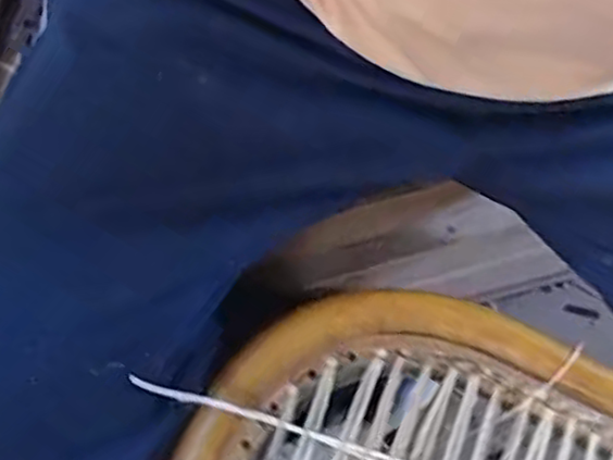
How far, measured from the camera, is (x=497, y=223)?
598 millimetres

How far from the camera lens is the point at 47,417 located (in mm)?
323

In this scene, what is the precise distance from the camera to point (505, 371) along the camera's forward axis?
41.0 centimetres

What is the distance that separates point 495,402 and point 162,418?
177mm

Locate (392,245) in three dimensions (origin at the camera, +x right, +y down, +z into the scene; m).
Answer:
(0.063, 0.011, 0.571)

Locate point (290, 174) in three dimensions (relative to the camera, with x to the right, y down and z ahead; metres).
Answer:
(-0.008, -0.027, 0.353)

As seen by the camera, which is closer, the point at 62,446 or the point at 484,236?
the point at 62,446

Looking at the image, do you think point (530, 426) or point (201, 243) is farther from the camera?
point (530, 426)

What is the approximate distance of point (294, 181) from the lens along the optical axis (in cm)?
35.6

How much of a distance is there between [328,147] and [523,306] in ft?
1.649

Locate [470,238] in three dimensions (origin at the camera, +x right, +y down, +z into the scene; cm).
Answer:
(12.5, 0.5, 59.7)

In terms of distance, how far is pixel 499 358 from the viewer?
0.414 meters

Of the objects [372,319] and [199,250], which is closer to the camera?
[199,250]

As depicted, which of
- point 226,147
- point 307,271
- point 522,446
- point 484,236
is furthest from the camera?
point 484,236

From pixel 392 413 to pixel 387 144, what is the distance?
0.487 feet

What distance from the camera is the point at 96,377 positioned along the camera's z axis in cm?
33.2

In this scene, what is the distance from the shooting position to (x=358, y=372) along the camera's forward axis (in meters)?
0.416

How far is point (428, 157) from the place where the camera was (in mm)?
379

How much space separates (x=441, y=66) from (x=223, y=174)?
0.108 meters

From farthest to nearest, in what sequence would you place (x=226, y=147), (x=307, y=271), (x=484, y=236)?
1. (x=484, y=236)
2. (x=307, y=271)
3. (x=226, y=147)

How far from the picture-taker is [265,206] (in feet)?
1.164

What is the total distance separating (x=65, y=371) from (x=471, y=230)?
36.2cm

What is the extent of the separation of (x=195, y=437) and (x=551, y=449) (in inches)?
7.44
